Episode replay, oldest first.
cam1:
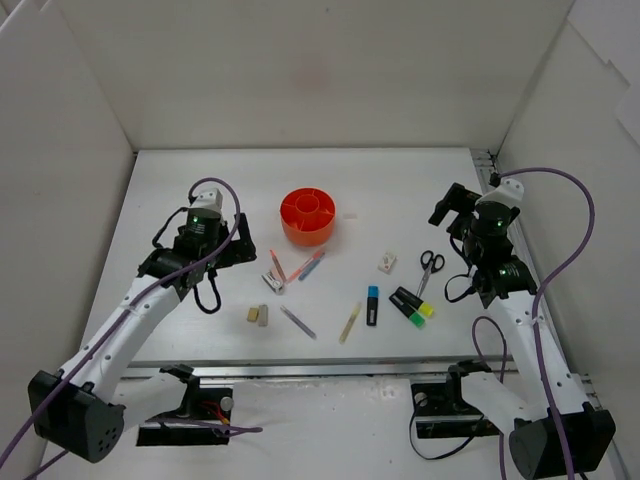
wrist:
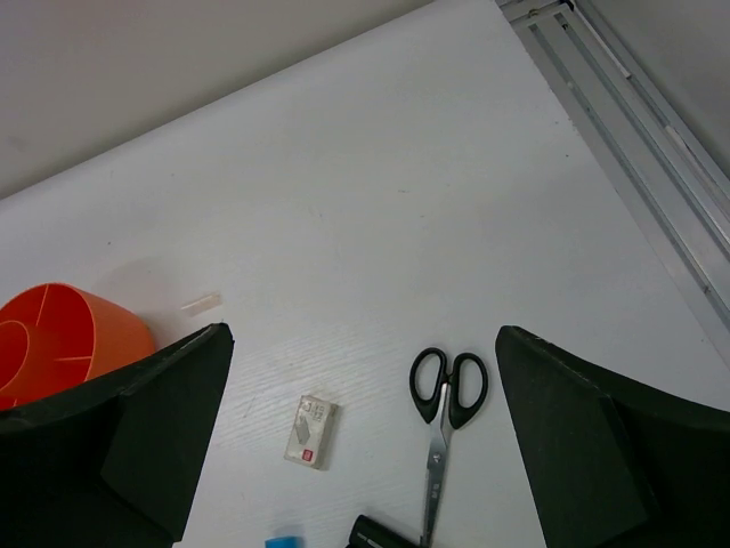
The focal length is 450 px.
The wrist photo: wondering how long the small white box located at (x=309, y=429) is About 5.4 centimetres.
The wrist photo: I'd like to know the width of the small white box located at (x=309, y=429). It's about 3.2 centimetres across.
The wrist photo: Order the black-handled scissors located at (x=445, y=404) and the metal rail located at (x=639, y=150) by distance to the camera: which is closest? Pretty sure it's the black-handled scissors.
